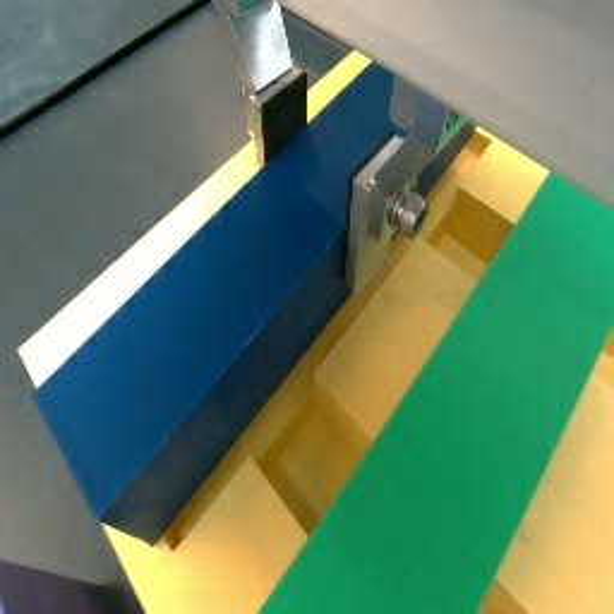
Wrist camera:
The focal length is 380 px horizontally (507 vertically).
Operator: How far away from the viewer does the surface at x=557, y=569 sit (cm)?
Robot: 11.1cm from the camera.
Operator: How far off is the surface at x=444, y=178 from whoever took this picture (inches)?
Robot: The surface at x=444, y=178 sits about 7.8in away.
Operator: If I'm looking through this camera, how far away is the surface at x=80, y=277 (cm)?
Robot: Looks like 24.1cm.
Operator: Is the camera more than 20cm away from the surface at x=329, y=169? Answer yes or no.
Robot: No
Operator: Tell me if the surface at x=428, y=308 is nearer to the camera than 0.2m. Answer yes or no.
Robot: Yes
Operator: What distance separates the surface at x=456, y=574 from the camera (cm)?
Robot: The camera is 8.8cm from the surface at x=456, y=574.
